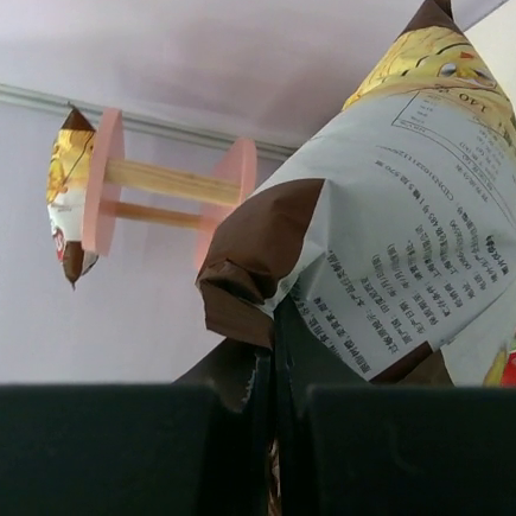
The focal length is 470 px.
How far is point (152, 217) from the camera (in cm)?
84.8
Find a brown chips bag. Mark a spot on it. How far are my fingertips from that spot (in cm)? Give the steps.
Where the fingertips would meet: at (273, 297), depth ≈ 14.9 cm
Brown chips bag: at (390, 225), depth ≈ 13.3 cm
Forward = object depth − fingertip depth = 13.3 − 14.9 = -1.6 cm
Right of the fingertips ≈ 3.4 cm
Down from the fingertips ≈ -2.2 cm
Total distance = √(forward² + right² + down²) = √((-1.6)² + 3.4² + (-2.2)²) = 4.4 cm
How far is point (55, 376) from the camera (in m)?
0.917
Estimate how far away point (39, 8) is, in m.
0.598
